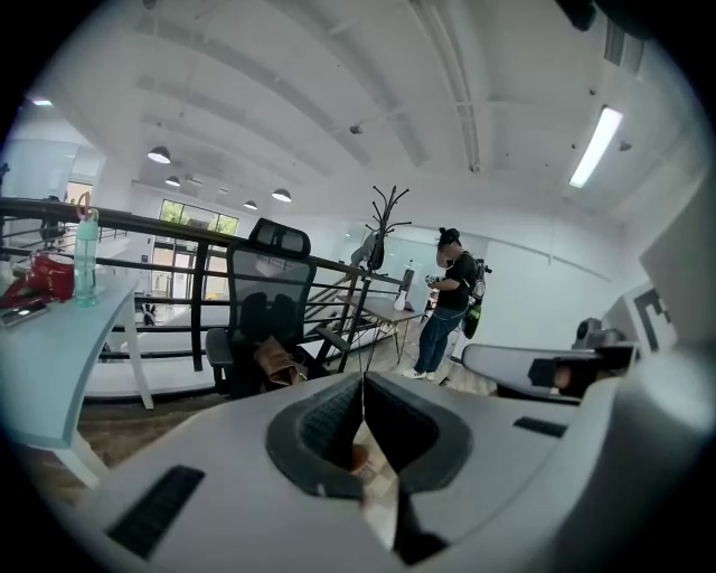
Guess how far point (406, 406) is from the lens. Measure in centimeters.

Around 7.0 centimeters.

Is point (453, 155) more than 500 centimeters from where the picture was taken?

No

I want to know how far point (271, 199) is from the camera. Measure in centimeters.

It's roughly 483.7 centimeters from the lens.

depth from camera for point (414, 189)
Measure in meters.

3.094 meters or so.

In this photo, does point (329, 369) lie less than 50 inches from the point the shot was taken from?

No

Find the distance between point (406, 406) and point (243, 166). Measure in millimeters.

Best guess: 5631 millimeters.

